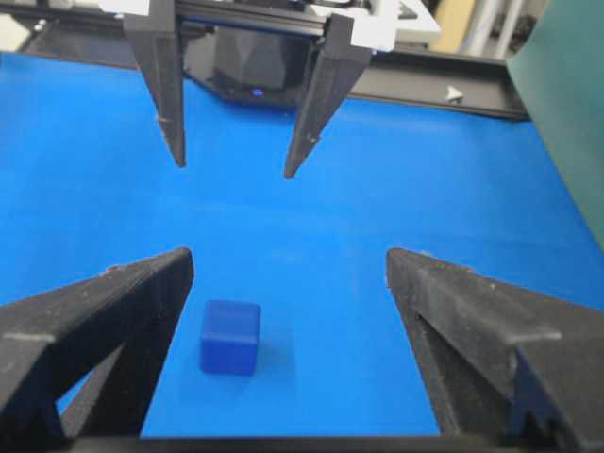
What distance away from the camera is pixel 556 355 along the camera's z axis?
8.3cm

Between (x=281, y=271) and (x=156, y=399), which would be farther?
(x=281, y=271)

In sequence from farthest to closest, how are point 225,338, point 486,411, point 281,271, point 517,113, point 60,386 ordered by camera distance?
1. point 517,113
2. point 281,271
3. point 225,338
4. point 486,411
5. point 60,386

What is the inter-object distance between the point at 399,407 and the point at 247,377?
114 millimetres

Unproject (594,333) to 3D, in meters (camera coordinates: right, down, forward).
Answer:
(0.043, 0.014, 0.090)

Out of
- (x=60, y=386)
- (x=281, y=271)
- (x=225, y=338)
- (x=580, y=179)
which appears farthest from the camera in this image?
(x=580, y=179)

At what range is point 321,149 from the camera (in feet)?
2.27

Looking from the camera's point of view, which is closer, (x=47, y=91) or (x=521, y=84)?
(x=47, y=91)

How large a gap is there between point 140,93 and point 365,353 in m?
0.42

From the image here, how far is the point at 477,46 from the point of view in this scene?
2530mm

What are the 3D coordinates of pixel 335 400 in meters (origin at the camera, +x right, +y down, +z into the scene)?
(0.027, 0.120, 0.445)

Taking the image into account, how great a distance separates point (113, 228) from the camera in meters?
0.54

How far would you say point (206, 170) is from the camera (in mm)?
629

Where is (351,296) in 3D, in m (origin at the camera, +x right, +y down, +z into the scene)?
(0.046, 0.053, 0.528)

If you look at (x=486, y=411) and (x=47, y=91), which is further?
(x=47, y=91)

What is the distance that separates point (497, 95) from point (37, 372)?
86.3 cm

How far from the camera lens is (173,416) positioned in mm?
413

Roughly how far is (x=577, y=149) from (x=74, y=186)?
0.55 m

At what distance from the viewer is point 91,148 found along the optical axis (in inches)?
24.50

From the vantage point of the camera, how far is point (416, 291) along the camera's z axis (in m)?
0.13

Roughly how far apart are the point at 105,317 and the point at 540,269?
561 millimetres

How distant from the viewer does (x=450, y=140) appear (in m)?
0.75

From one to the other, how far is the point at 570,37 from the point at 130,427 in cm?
80.2
